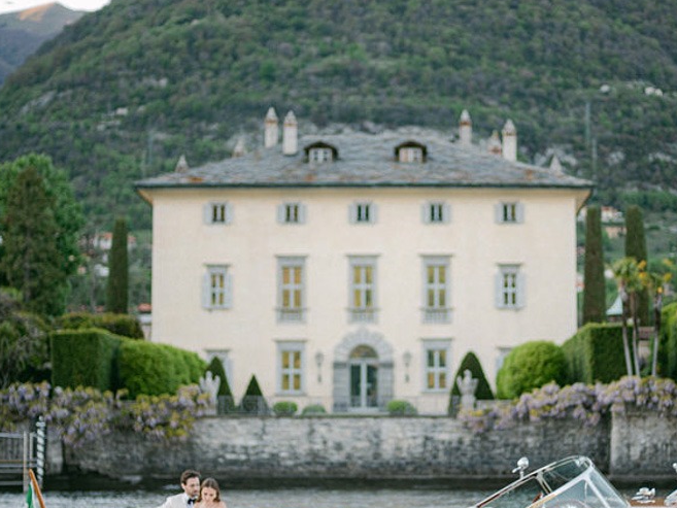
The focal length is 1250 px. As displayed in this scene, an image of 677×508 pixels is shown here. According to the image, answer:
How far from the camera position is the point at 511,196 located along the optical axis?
174 ft

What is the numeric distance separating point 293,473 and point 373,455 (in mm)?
2642

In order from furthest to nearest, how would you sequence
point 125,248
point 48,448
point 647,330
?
1. point 125,248
2. point 647,330
3. point 48,448

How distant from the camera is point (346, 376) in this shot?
52.9m

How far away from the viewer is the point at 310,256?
53.2 meters

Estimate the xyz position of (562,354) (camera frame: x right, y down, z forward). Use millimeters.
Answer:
(8255, 3726, 45788)

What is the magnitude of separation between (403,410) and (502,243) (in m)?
9.37

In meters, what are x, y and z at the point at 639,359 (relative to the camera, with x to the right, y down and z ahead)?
(10.78, 3.76, 44.34)

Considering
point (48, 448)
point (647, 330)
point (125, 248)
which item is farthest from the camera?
point (125, 248)

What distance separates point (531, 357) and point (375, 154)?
13946 mm

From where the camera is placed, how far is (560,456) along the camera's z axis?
38.5 meters

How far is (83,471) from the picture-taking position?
39.5 m

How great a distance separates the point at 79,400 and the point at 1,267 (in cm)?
2180

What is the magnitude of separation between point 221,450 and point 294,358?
13222 mm

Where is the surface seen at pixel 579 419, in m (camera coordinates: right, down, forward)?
(7.61, 5.23, 39.05)

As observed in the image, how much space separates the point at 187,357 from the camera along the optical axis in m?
49.1

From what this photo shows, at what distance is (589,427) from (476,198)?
1621 cm

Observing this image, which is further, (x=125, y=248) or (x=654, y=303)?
(x=125, y=248)

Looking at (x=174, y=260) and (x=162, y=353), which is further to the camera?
(x=174, y=260)

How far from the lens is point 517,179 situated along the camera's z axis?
2086 inches

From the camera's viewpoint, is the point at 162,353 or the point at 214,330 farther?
the point at 214,330

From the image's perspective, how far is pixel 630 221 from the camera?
180 ft

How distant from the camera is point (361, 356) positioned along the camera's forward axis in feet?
175
